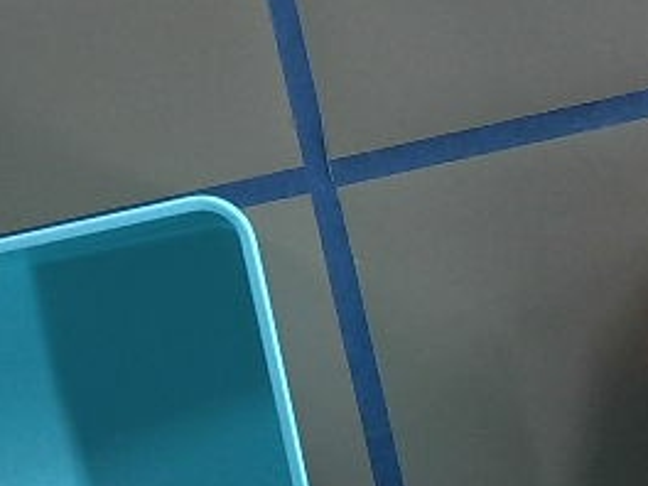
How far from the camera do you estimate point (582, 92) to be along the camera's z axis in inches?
15.97

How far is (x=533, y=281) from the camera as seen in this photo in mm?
409

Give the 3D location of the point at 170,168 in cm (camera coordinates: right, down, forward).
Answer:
(-5.5, -2.7, 40.8)

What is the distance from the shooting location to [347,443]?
413mm

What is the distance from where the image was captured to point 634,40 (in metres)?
0.41

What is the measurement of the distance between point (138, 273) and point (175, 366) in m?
0.04

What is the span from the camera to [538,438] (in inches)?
16.24

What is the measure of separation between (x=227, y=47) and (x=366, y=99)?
53 mm

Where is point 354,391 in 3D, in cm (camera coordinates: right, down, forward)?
(1.1, 5.3, 41.2)

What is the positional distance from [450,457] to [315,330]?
66mm

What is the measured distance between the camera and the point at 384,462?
413 millimetres

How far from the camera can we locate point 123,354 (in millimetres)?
410

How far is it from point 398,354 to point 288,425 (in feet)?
0.28

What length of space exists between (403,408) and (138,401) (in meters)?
0.10

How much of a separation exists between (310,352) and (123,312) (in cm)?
6.8

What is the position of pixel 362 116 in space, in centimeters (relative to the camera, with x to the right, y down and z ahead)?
(1.4, -4.5, 40.7)

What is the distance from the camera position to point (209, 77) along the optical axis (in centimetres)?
40.6

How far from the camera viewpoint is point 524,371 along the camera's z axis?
0.41 m
